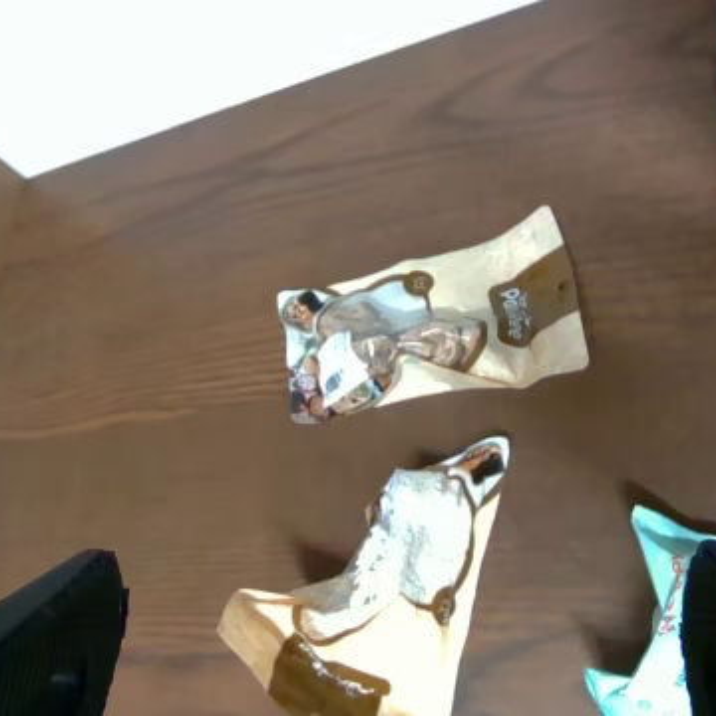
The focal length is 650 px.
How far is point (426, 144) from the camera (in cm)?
57.3
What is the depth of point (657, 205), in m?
0.466
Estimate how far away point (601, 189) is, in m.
0.488
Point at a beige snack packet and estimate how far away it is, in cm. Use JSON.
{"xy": [458, 321], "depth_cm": 45.6}
